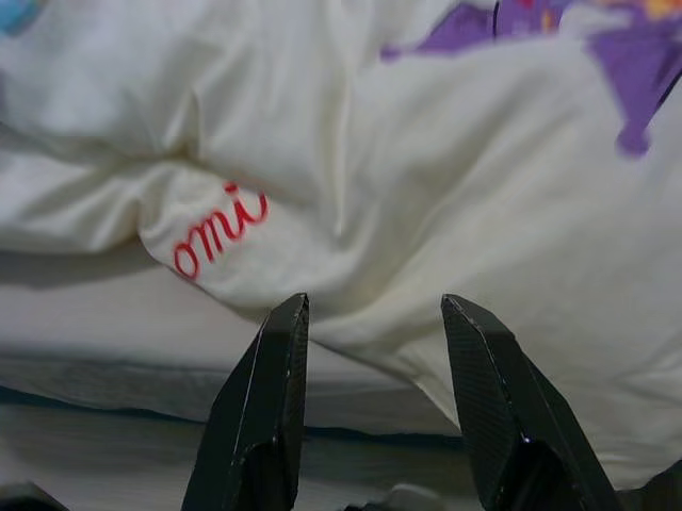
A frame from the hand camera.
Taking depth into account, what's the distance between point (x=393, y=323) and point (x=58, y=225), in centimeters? ~19.3 centimeters
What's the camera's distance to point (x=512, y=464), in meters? ~0.071 meters
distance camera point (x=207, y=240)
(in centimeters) ~23.7 centimeters
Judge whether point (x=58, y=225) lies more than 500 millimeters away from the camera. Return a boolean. false
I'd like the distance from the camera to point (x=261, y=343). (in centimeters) ~8.7 centimeters
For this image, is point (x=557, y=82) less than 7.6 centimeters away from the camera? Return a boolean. false
